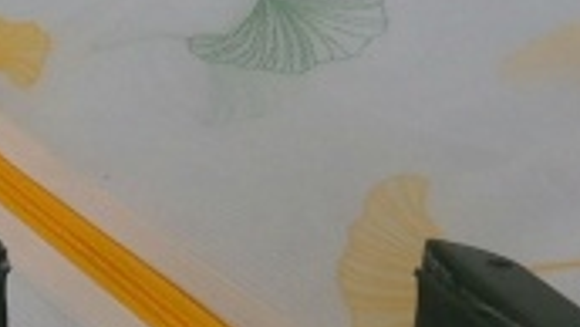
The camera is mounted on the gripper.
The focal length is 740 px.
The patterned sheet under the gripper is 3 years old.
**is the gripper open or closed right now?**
It's open, with a wide gap between the fingers.

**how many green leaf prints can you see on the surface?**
Just one

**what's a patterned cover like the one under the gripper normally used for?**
Covering and protecting a surface

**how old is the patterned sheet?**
3 years

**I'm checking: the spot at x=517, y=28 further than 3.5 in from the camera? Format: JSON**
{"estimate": true}

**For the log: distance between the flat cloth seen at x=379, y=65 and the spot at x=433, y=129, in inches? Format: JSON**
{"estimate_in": 1.0}

